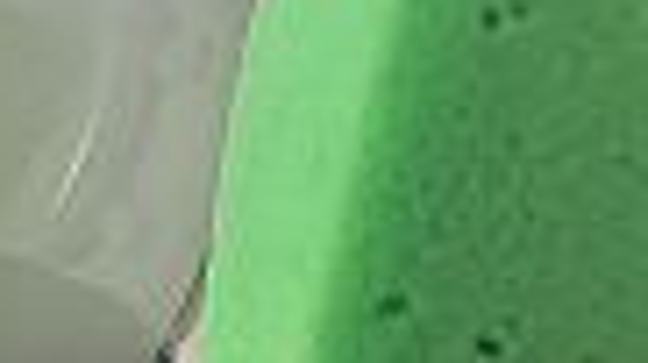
[request] Quick one: depth of pixel column 39, row 60? (in m)
[reply] About 0.256 m.
[request] Quick one: depth of pixel column 167, row 174? (in m)
[reply] About 0.297 m.
[request] Quick one: depth of pixel column 138, row 266? (in m)
[reply] About 0.301 m.
[request] Quick one: depth of pixel column 167, row 96? (in m)
[reply] About 0.290 m.
[request] Quick one: depth of pixel column 53, row 266? (in m)
[reply] About 0.279 m.
[request] Quick one: depth of pixel column 32, row 209? (in m)
[reply] About 0.266 m.
[request] Estimate the distance that separates pixel column 138, row 266 and pixel column 188, row 188. (in m)
[reply] About 0.046 m.
